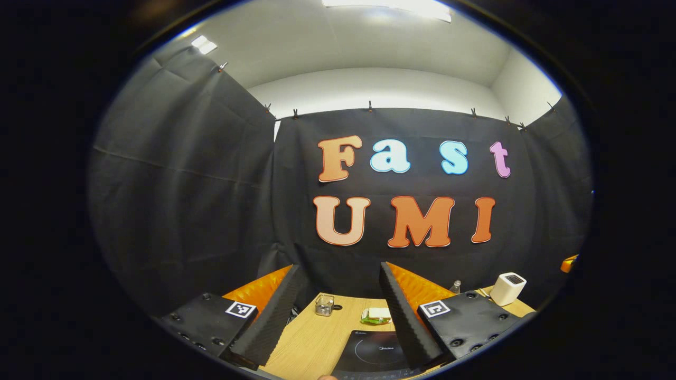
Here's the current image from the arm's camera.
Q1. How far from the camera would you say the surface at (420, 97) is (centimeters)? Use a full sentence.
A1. The range from the camera to the surface at (420, 97) is 110.0 cm.

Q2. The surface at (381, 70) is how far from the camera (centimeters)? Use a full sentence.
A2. Seen from the camera, the surface at (381, 70) lies at a depth of 123.3 cm.

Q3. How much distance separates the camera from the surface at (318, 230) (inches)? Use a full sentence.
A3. Measured from the camera, the surface at (318, 230) is 35.4 in away.

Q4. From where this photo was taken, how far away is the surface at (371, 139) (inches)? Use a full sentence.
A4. From the viewpoint of this photo, the surface at (371, 139) is 34.9 in away.

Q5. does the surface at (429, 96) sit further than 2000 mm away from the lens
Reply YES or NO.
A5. NO

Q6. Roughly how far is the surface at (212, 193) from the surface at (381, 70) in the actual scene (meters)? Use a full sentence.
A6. The straight-line distance between the surface at (212, 193) and the surface at (381, 70) is 1.800 m.

